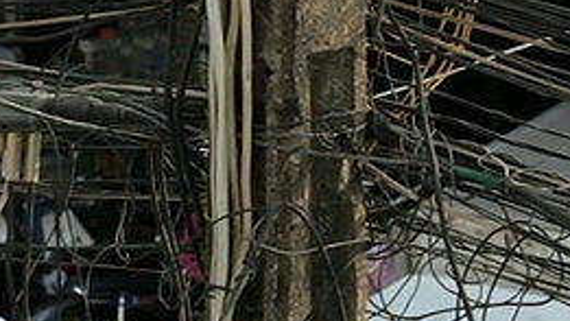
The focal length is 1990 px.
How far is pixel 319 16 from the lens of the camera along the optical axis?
3576 millimetres

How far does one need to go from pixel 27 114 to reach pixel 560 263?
1.10 m

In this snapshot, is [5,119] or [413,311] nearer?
[5,119]

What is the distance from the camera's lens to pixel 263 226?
358 centimetres

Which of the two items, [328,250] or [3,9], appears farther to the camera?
[3,9]

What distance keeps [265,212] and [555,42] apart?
3.59ft

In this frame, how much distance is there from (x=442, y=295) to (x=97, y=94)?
4.20 metres

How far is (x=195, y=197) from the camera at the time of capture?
378 cm

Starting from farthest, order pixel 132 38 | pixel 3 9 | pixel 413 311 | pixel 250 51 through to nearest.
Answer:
pixel 132 38 → pixel 413 311 → pixel 3 9 → pixel 250 51

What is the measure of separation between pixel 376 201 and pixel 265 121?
1.10 ft

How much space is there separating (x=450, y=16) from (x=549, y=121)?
5.14 m

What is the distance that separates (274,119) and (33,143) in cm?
54

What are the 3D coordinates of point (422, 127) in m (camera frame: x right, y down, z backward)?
(0.25, -0.06, -3.60)

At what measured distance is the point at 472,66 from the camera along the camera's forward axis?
13.7 ft

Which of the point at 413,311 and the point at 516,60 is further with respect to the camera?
the point at 413,311

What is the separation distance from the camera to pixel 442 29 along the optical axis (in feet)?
15.4

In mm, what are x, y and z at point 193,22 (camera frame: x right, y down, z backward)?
(-178, -267, -3862)

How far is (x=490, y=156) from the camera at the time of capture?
3864 mm

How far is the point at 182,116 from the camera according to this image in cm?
372

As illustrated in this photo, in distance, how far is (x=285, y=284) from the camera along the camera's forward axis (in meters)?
3.63

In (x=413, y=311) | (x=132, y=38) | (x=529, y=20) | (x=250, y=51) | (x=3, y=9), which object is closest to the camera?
(x=250, y=51)

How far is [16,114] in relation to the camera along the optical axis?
3.86 meters

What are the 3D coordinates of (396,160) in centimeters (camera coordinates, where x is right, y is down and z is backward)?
(20, 0, -367)
